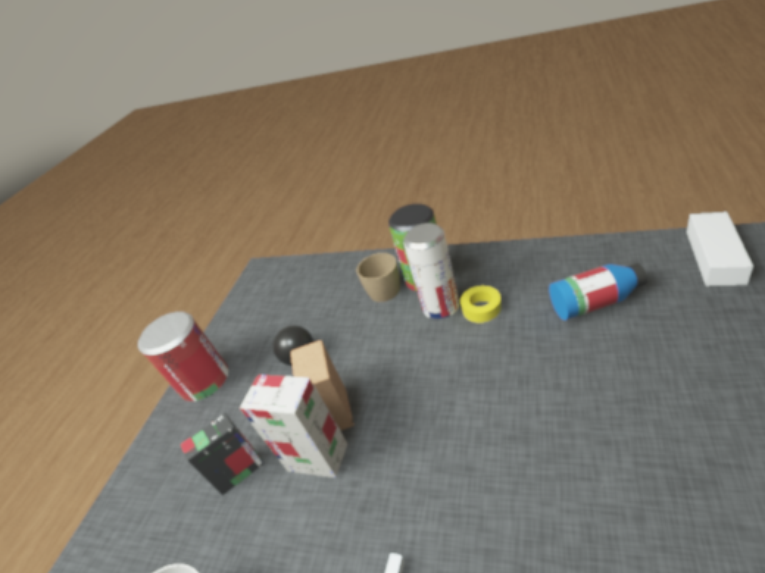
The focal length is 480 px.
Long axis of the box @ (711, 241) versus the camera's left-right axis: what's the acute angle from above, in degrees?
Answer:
76 deg.
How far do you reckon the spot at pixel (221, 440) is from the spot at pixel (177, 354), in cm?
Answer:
15.5 centimetres.
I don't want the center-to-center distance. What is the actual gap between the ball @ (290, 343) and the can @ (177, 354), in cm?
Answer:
8.0 centimetres.
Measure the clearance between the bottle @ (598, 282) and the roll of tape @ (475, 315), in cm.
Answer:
6.6 centimetres.
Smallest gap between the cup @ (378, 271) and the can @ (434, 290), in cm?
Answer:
4.7 centimetres.
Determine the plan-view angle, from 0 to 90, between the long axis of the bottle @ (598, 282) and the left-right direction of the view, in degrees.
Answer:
11 deg.
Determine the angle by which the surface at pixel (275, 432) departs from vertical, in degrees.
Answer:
0 deg.
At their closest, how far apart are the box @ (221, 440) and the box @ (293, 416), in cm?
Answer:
3.5 centimetres.
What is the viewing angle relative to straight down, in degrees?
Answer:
51 deg.
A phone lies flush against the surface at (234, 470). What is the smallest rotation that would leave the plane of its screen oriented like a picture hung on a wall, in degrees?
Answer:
0 deg.
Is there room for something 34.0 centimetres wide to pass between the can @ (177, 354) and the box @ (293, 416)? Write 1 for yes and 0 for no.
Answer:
0
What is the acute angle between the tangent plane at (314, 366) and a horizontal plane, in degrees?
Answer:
0 deg.
